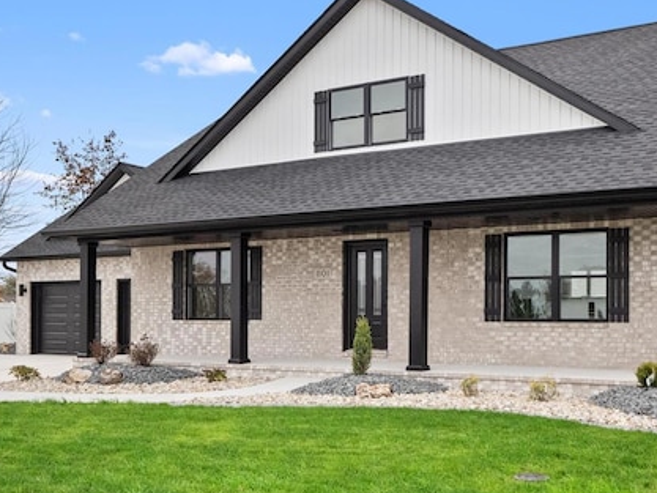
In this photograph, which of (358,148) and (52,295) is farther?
(52,295)

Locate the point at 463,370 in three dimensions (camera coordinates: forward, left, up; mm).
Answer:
(13761, -2191, -2011)

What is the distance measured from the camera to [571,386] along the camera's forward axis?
12.3m

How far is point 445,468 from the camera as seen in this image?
7.32 meters

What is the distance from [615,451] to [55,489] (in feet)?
16.3

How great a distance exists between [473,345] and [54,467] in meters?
8.90

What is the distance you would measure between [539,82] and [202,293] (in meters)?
8.90

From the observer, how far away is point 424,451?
8.14 meters

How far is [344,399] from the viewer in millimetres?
12216

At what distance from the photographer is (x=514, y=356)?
1481 cm

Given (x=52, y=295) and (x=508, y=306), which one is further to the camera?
(x=52, y=295)

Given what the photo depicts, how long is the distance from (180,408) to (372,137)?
7.56 meters

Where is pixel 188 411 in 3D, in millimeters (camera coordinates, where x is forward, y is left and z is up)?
(11416, 1833, -2169)

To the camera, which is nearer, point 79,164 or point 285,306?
point 285,306

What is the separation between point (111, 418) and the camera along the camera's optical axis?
11.0 metres

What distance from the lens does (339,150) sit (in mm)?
17593

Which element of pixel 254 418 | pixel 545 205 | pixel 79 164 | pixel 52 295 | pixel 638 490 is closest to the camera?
pixel 638 490

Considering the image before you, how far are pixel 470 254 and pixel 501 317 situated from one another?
1.29 metres

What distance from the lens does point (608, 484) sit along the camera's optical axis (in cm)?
662

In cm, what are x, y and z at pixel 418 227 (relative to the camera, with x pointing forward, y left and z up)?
(1412, -149, 31)

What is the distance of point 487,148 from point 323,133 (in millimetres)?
3940

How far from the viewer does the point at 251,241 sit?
18418 millimetres

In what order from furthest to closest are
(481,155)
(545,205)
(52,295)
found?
(52,295) → (481,155) → (545,205)
